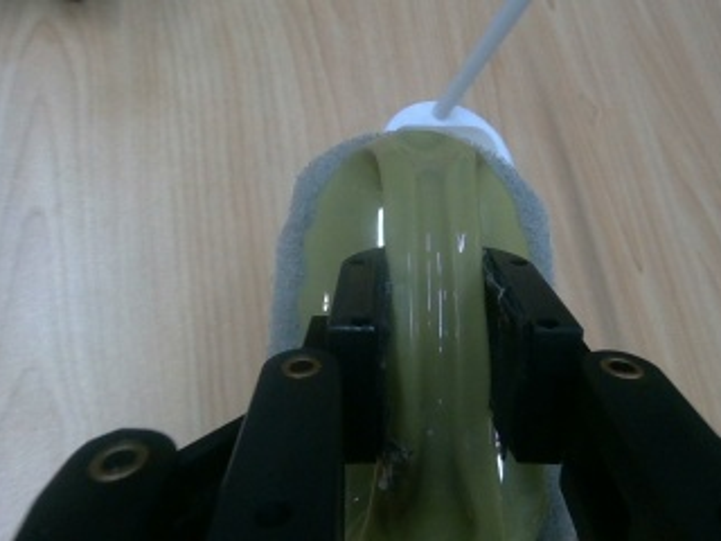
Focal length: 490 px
**Question:** Give me the range from the camera to the spot at column 595, row 343.
**Answer:** Approximately 24 centimeters.

**Question:** is the spot at column 242, row 208 more distant from the lens than the translucent yellow-green container at column 426, row 294
**Answer:** yes

**Question:** Determine the distance from the spot at column 528, row 508 to the spot at column 618, row 163.
**Answer:** Roughly 25 centimeters in a straight line.

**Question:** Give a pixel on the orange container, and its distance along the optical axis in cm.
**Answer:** I don't see an orange container.

